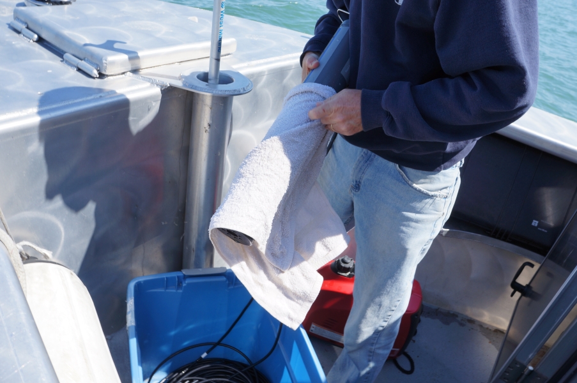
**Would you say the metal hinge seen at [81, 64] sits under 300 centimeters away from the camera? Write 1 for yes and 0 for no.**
1

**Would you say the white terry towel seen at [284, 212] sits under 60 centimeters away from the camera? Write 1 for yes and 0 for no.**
0

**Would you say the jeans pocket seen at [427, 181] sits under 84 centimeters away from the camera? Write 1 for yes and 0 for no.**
0

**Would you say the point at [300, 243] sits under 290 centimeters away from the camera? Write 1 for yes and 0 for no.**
1

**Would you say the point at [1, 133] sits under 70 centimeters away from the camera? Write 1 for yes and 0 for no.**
0

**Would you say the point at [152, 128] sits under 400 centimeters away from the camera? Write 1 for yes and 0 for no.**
1

